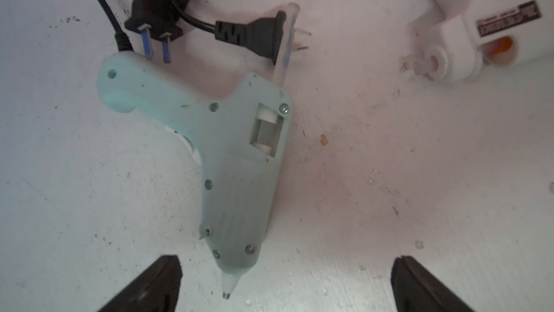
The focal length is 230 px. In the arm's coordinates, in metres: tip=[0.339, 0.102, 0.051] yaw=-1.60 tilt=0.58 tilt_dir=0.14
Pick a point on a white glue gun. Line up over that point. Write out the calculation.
White glue gun: pixel (512, 17)
Where the gripper would land: (299, 238)
Error right in the picture ≈ 0.111 m
Error up in the picture ≈ 0.113 m
Picture right, in the arm's axes = (cos(yaw), sin(yaw)) = (cos(-1.60), sin(-1.60)) = (-0.029, -1.000)
Picture up, in the arm's axes = (-sin(yaw), cos(yaw)) = (1.000, -0.029)
Move = error right * picture right + error up * picture up = 0.111 * (-0.029, -1.000) + 0.113 * (1.000, -0.029) = (0.110, -0.114) m
Target = tip + move = (0.339, 0.102) + (0.110, -0.114) = (0.449, -0.012) m
Length of the move = sqrt(0.110^2 + (-0.114)^2) = 0.158 m
Lined up already (within 0.02 m)? 0.158 >= 0.02, so no
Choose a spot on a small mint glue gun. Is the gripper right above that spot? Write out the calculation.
Small mint glue gun: pixel (235, 129)
Where the gripper would land: (299, 238)
Error right in the picture ≈ -0.035 m
Error up in the picture ≈ 0.060 m
Picture right, in the arm's axes = (cos(yaw), sin(yaw)) = (cos(-1.60), sin(-1.60)) = (-0.029, -1.000)
Picture up, in the arm's axes = (-sin(yaw), cos(yaw)) = (1.000, -0.029)
Move = error right * picture right + error up * picture up = -0.035 * (-0.029, -1.000) + 0.060 * (1.000, -0.029) = (0.061, 0.033) m
Target = tip + move = (0.339, 0.102) + (0.061, 0.033) = (0.400, 0.135) m
Length of the move = sqrt(0.061^2 + 0.033^2) = 0.069 m
Lined up (within 0.02 m)? 0.069 >= 0.02, so no
